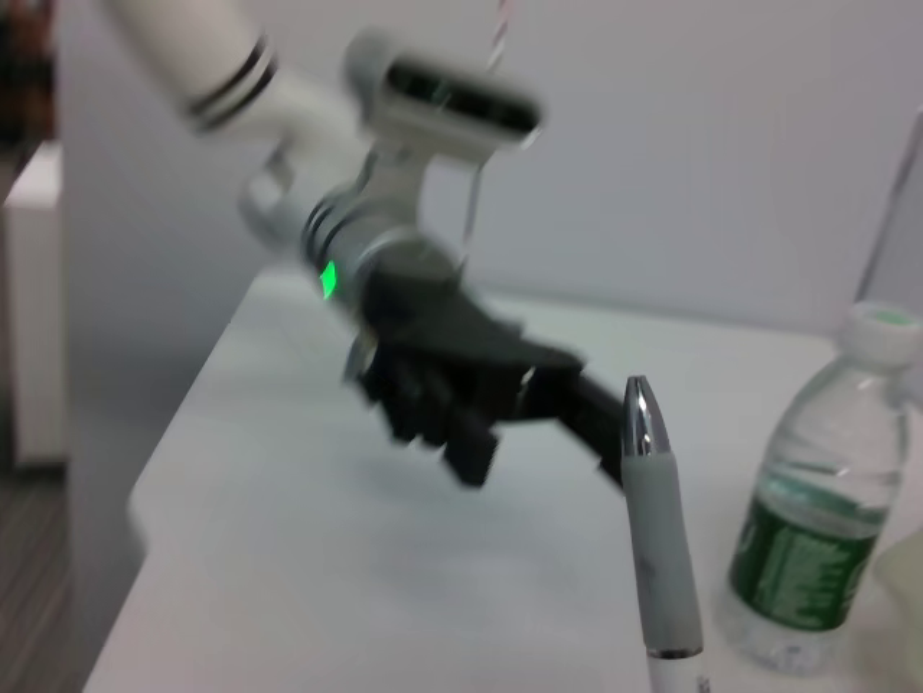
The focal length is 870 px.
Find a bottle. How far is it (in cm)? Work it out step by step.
Location: (822, 565)
Opposite edges: (757, 663), (896, 306)
Size in pixels = sqrt((896 - 757)^2 + (663 - 306)^2) = 383 px
True size ≈ 18.6 cm
Depth = focal length * true size / size in pixels = 870 * 18.6 / 383 = 42.3 cm
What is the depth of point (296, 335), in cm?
70.8
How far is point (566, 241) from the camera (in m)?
0.86
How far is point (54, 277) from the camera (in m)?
1.60
